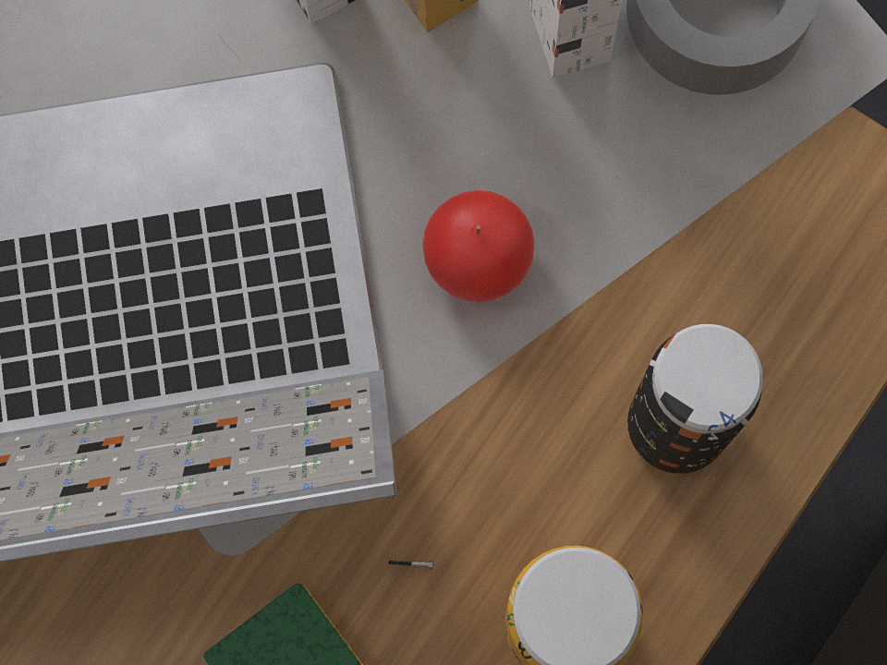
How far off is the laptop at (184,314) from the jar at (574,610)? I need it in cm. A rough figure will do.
31 centimeters
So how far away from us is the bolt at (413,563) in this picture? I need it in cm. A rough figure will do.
103 centimeters
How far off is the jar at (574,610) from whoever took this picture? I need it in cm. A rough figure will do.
90 centimeters
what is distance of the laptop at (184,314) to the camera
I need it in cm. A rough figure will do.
106 centimeters
